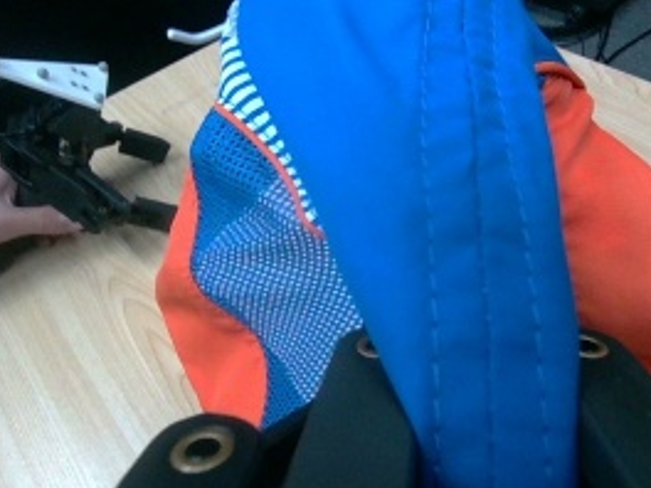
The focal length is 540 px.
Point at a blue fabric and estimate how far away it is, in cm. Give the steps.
Position in the image: (445, 279)
Edge pixels: (347, 277), (555, 194)
Size in the image = sqrt((555 - 347)**2 + (277 - 194)**2) = 224 px
Physical size ~ 3.2 cm
Distance from the camera = focal length * physical size / size in the image = 540 * 3.2 / 224 = 7.7 cm
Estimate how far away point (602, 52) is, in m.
1.597
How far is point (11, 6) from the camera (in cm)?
107.6
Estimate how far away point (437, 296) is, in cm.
7.0
